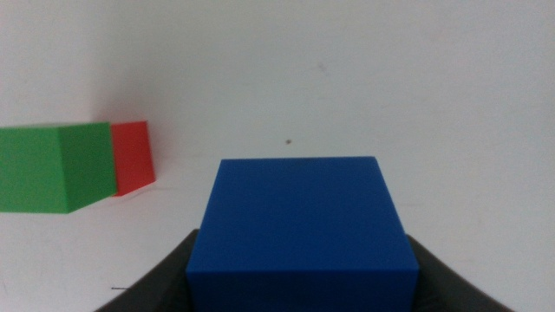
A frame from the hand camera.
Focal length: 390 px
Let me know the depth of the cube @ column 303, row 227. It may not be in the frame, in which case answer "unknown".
~10.2 cm.
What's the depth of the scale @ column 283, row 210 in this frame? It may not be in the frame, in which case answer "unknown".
unknown
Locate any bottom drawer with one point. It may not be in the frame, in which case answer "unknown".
unknown
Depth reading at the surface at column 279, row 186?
~11.8 cm.
